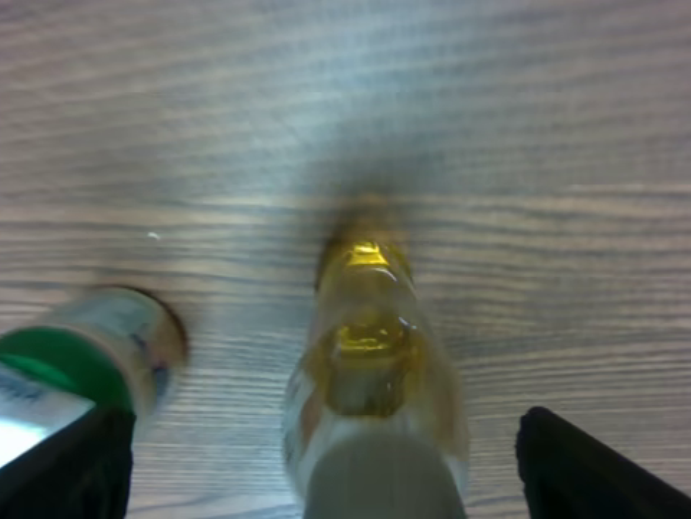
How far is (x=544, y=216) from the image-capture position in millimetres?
220

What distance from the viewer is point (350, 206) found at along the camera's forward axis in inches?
8.68

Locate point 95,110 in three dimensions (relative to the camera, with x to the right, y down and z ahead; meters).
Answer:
(-0.116, -0.069, 0.212)

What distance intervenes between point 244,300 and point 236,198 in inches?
1.99

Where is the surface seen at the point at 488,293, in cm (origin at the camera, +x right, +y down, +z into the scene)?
(6.9, 1.6, 22.8)

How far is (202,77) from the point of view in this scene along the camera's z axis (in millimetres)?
209

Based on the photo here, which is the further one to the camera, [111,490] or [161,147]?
[161,147]

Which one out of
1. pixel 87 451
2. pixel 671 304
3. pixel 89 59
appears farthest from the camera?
pixel 671 304

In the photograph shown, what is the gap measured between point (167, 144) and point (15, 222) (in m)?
0.087

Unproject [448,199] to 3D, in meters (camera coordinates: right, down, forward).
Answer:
(0.048, -0.028, 0.219)

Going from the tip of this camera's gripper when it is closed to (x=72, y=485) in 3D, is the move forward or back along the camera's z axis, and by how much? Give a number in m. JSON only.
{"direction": "back", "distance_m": 0.026}

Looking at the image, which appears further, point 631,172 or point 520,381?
point 520,381

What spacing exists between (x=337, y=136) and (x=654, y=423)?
0.217m

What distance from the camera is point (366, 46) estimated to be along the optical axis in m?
0.205

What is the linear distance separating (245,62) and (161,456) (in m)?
0.207

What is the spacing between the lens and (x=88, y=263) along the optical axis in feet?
0.747

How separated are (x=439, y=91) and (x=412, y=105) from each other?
0.014 meters

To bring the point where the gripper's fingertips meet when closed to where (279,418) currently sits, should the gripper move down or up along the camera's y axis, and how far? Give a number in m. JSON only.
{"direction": "down", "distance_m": 0.049}

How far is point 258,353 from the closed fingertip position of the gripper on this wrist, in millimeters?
149

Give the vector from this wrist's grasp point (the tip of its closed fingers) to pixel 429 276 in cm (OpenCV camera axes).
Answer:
(4.3, -2.6, 13.2)

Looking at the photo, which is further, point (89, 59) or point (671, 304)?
point (671, 304)

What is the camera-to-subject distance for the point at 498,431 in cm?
24.4

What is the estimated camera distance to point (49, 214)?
0.732 ft

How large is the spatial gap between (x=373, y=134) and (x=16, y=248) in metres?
0.184

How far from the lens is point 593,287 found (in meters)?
0.227

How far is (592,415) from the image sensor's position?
9.50 inches

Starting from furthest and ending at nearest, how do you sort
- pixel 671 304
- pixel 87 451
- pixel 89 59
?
pixel 671 304
pixel 89 59
pixel 87 451
